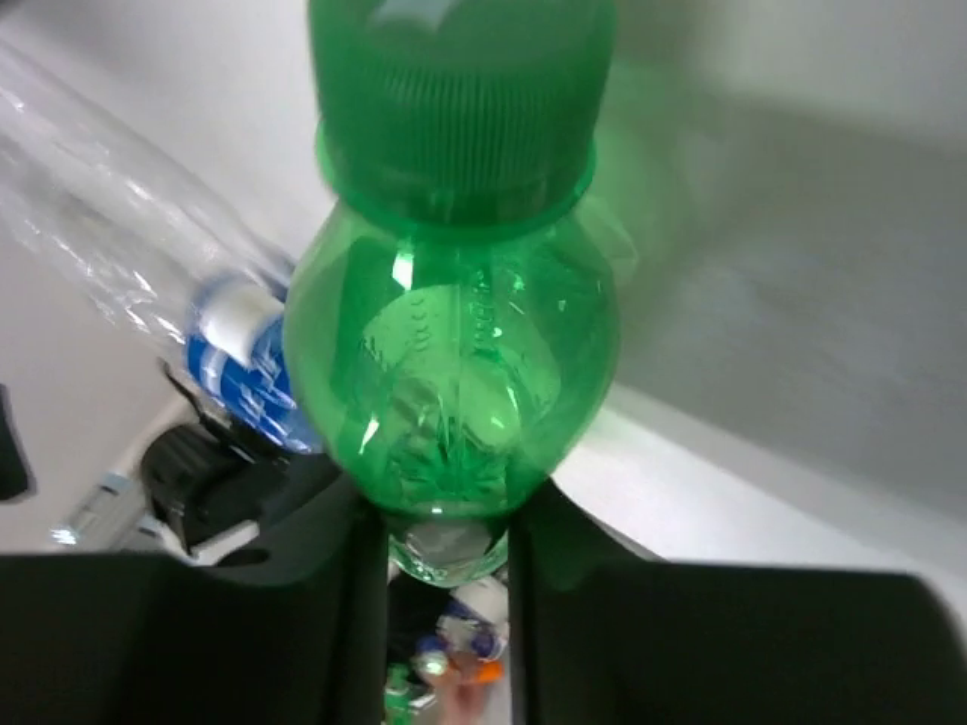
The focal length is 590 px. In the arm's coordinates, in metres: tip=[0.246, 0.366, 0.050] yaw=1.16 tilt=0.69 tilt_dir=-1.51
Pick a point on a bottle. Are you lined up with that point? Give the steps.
Bottle: pixel (451, 323)
Going straight down, the gripper lands at: (536, 339)
Offset right in the image ~ 0.001 m
Offset up in the image ~ 0.065 m
Image right, in the arm's axes = (cos(yaw), sin(yaw)) = (cos(1.16), sin(1.16)) = (0.399, 0.917)
Image up, in the arm's axes = (-sin(yaw), cos(yaw)) = (-0.917, 0.399)
Move = offset right * image right + offset up * image up = 0.001 * (0.399, 0.917) + 0.065 * (-0.917, 0.399) = (-0.059, 0.027) m
Goal = tip + move = (0.246, 0.366) + (-0.059, 0.027) = (0.187, 0.393) m
Length of the move = sqrt((-0.059)**2 + 0.027**2) = 0.065 m
Lined up (within 0.02 m)? 0.065 >= 0.02, so no
